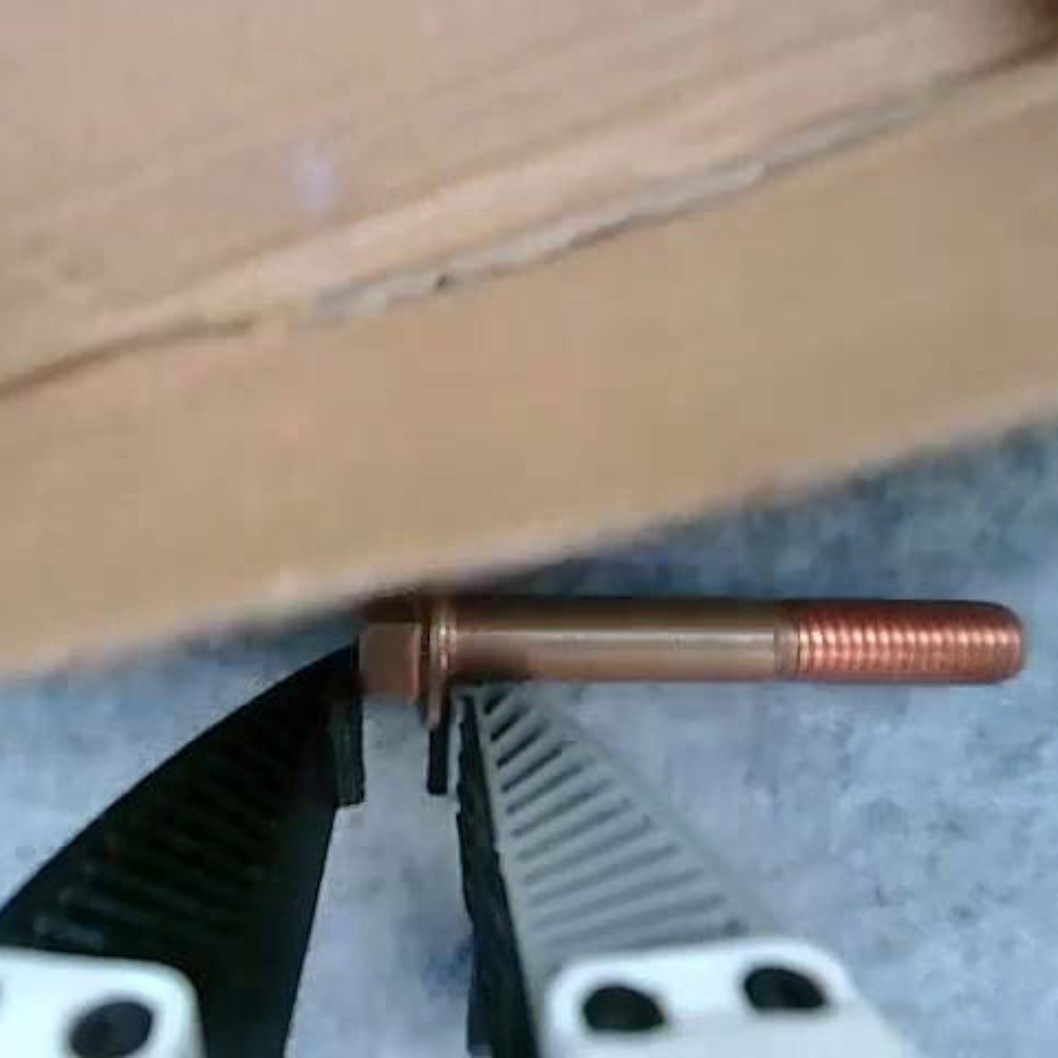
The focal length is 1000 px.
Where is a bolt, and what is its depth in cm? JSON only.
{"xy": [686, 644], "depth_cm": 10.6}
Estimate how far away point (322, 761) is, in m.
0.109
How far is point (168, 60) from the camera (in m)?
0.091
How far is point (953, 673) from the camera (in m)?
0.106
